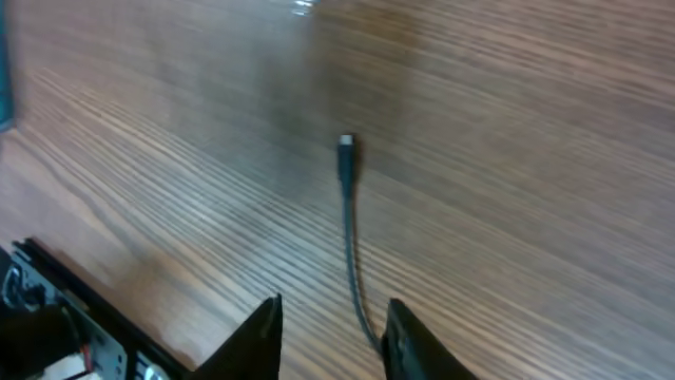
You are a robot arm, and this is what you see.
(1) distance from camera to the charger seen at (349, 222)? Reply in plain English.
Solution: 23.2 centimeters.
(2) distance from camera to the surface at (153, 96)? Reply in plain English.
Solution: 29.3 centimeters.
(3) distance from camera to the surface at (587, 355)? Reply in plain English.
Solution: 18.3 centimeters.
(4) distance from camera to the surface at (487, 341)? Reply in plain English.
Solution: 20.6 centimeters.
